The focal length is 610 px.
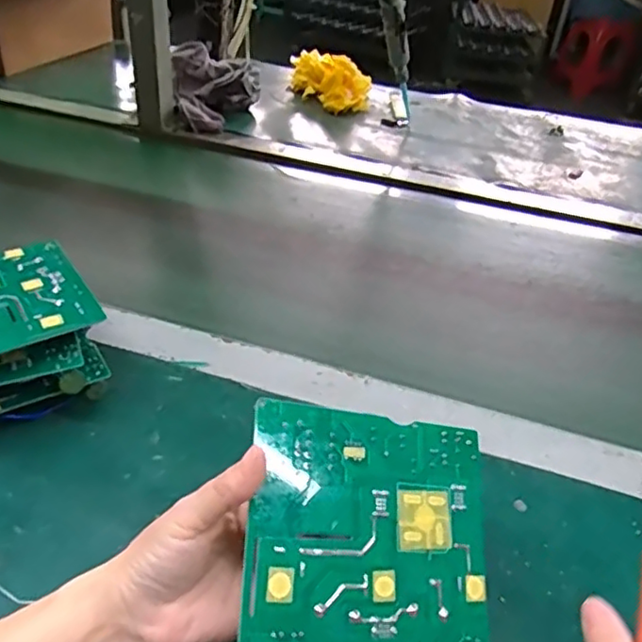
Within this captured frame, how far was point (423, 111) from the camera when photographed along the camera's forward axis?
41.92 inches

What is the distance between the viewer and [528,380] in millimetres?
529

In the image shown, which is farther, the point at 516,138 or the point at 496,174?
the point at 516,138

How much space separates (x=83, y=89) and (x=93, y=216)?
461 mm

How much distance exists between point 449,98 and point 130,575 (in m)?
1.064

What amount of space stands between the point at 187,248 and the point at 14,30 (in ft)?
2.246

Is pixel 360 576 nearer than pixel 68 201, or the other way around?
pixel 360 576

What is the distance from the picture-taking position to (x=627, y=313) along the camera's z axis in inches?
25.11

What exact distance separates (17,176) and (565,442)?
682mm

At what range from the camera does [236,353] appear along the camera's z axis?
1.698 feet

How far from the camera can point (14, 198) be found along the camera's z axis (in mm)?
727

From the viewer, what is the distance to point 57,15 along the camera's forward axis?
1116mm

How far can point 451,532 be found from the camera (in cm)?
31.5

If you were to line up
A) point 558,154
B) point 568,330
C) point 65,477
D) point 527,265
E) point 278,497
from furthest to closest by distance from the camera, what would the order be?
1. point 558,154
2. point 527,265
3. point 568,330
4. point 65,477
5. point 278,497

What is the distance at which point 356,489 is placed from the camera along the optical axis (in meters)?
0.300

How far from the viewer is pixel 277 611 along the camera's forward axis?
26.5 centimetres

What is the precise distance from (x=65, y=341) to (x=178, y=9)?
2.650 feet

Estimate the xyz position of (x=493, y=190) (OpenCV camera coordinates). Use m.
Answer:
(0.234, -0.176, 0.830)

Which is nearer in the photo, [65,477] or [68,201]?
[65,477]

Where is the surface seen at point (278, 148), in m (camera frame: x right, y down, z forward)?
(-0.061, -0.248, 0.880)

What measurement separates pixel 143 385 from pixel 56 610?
0.717 ft

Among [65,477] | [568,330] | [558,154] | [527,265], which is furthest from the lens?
[558,154]

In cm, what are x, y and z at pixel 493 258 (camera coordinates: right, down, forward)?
(19.1, -6.9, 67.8)
